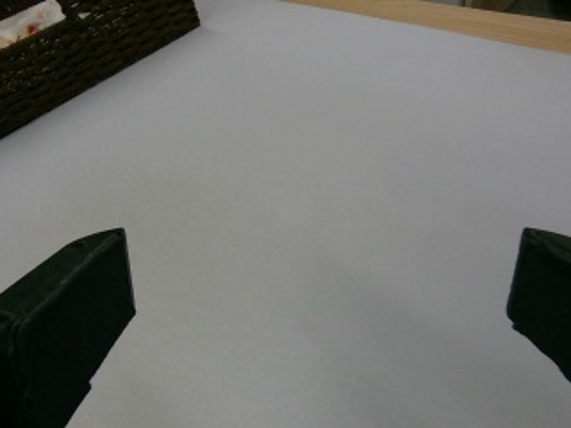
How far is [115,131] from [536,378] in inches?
14.40

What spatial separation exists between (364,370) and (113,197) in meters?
0.23

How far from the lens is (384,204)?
246 mm

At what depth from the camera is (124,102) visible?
0.40 meters

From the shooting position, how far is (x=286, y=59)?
1.289ft

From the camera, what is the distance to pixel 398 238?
227 mm

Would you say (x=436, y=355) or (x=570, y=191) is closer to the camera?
(x=436, y=355)

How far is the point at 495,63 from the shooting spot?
1.060ft

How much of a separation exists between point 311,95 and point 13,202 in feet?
0.88

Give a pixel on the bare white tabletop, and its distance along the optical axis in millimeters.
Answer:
(334, 161), 281 millimeters

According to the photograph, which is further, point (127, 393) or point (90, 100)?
point (90, 100)

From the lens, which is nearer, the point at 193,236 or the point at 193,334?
the point at 193,334

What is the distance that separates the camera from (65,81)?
1.335ft

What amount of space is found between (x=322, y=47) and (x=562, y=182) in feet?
0.85

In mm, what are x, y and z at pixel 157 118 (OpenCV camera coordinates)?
(-120, -90, 365)

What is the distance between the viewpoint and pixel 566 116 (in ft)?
0.88

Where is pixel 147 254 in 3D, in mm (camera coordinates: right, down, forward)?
(-91, 27, 256)

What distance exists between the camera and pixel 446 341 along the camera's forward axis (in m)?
0.18

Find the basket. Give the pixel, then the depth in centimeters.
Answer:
[11, 63], 37.1 centimeters
